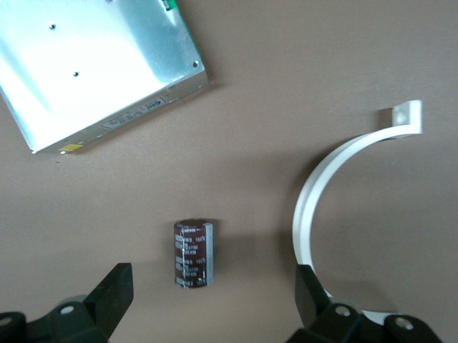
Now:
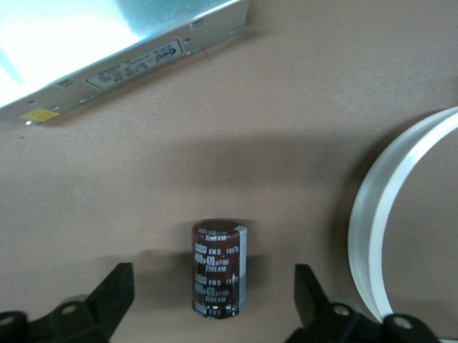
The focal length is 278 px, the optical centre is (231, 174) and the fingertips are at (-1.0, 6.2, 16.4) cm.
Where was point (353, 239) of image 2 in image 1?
[294, 231]
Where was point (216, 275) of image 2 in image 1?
[189, 256]
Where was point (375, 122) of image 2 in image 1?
[309, 145]
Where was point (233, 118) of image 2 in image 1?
[204, 145]
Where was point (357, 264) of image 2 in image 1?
[297, 250]
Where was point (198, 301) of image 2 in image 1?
[178, 276]
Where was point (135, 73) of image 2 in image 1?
[134, 117]
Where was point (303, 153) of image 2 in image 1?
[257, 169]
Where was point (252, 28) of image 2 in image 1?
[215, 82]
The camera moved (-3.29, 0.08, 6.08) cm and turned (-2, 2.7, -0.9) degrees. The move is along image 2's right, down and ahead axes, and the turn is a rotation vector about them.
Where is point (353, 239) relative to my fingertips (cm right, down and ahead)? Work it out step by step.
Same point in image 1: (294, 231)
Lens distortion: small
With the camera's turn undone = (294, 231) rotated by (2, -2.7, 0.9) degrees = (279, 221)
Disparity in x = 279 − 353 = -74 px
Pixels from centre = 279 − 231 = 48 px
Depth = (focal length × move right − pixels from centre × move ahead) ÷ disparity = (278 × (-3.29) − 48 × 6.08) ÷ (-74) = (-914.62 − 291.84) ÷ (-74) = -1206.46 ÷ (-74) = 16.3 cm
Right of the camera = (x − centre x) × depth ÷ focal length = (353 − 231) × 16.3 ÷ 278 = 7.2 cm
Down from the camera = (y − centre y) × depth ÷ focal length = (239 − 174) × 16.3 ÷ 278 = 3.8 cm
From the fingertips = (right, down, depth) − fingertips = (7.2, 3.8, 16.3) − (-1.0, 6.2, 16.4) = (8.2, -2.4, -0.1) cm
Between the fingers? no
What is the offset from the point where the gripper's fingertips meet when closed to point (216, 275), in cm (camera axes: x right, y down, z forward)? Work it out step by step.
Same point in image 1: (189, 256)
Lens distortion: small
With the camera's turn undone = (189, 256) rotated by (2, -2.7, 0.9) degrees = (175, 245)
Disparity in x = 175 − 216 = -41 px
Pixels from centre = 175 − 231 = -56 px
Depth = (focal length × move right − pixels from centre × move ahead) ÷ disparity = (278 × (-3.29) − (-56) × 6.08) ÷ (-41) = (-914.62 − (-340.48)) ÷ (-41) = -574.14 ÷ (-41) = 14.0 cm
Right of the camera = (x − centre x) × depth ÷ focal length = (216 − 231) × 14.0 ÷ 278 = -0.8 cm
Down from the camera = (y − centre y) × depth ÷ focal length = (275 − 174) × 14.0 ÷ 278 = 5.1 cm
From the fingertips = (right, down, depth) − fingertips = (-0.8, 5.1, 14.0) − (-1.0, 6.2, 16.4) = (0.2, -1.1, -2.4) cm
Between the fingers? maybe
